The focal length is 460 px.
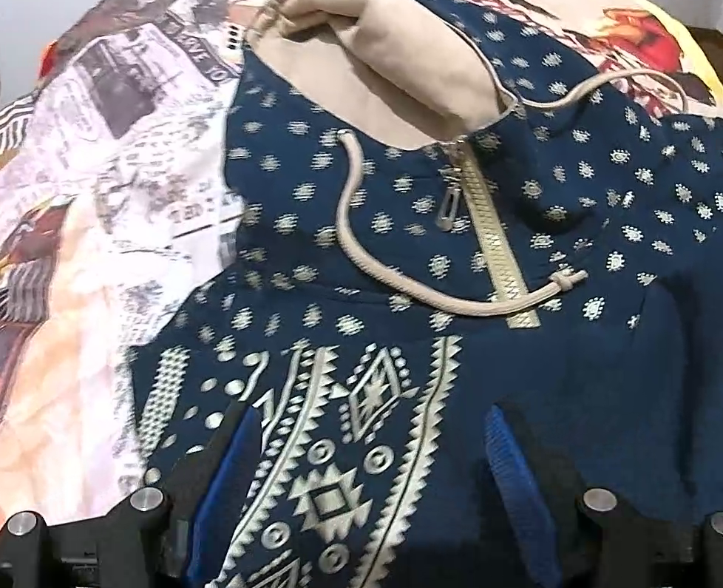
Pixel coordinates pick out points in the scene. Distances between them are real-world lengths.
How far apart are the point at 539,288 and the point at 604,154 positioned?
99 mm

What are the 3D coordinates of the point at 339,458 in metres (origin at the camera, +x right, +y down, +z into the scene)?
(-0.011, 0.077, 0.202)

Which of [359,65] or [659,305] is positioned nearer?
[659,305]

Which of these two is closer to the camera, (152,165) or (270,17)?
(152,165)

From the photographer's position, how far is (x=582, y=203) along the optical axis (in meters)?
0.220

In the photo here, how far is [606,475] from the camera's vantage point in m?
0.156

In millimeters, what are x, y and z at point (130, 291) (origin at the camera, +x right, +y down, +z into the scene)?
(-164, -2, 292)

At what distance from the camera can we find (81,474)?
21.8 cm

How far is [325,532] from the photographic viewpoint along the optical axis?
0.179 metres

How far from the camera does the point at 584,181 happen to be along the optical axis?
0.232 m

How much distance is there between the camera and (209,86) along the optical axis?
1.318ft

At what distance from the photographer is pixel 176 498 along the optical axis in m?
0.076

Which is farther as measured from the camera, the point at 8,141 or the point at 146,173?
the point at 8,141

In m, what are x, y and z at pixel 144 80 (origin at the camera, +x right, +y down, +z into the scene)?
(-0.234, -0.227, 0.406)

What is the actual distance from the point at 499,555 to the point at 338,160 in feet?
0.711

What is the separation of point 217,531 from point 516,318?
177 millimetres

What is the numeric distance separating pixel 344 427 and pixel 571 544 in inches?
6.13

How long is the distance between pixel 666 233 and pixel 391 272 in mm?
158

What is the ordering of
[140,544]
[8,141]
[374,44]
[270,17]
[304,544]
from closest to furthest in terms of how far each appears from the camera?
[140,544], [304,544], [374,44], [270,17], [8,141]

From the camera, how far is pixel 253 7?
17.66 inches

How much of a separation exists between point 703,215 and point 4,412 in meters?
0.444

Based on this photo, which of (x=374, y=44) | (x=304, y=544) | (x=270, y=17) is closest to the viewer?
(x=304, y=544)

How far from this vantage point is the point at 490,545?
0.152m
